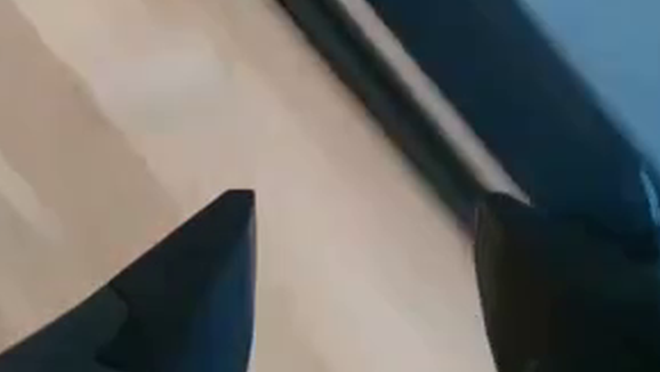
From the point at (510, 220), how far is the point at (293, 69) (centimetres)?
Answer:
28.4 centimeters
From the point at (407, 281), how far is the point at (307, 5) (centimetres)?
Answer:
15.0 centimeters
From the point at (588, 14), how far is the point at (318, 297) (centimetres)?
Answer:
115.9 centimeters
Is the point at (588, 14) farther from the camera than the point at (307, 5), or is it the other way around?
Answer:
the point at (588, 14)
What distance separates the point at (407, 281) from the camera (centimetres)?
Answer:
38.7 centimeters
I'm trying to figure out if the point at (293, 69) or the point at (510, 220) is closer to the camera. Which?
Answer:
the point at (510, 220)
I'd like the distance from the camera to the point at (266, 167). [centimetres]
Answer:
36.5 centimeters
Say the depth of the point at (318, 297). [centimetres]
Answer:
37.3 centimeters
